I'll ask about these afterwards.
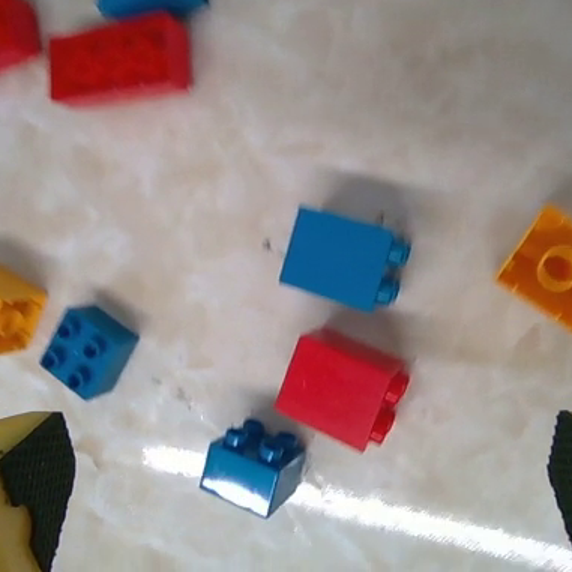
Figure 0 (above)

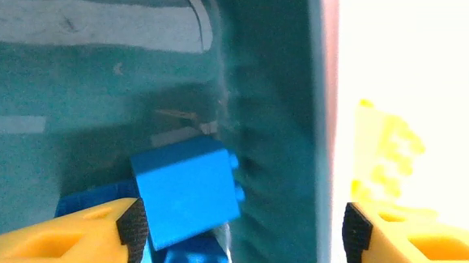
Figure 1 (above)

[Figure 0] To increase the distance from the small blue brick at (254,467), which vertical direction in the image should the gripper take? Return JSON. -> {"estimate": "up"}
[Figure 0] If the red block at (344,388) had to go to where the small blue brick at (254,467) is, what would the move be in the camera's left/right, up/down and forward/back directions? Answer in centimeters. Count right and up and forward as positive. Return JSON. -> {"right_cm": -3.4, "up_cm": -3.3, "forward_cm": 0.8}
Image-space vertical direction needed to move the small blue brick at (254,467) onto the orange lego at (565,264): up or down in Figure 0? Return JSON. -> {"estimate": "up"}
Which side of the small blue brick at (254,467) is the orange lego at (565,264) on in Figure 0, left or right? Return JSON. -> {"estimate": "right"}
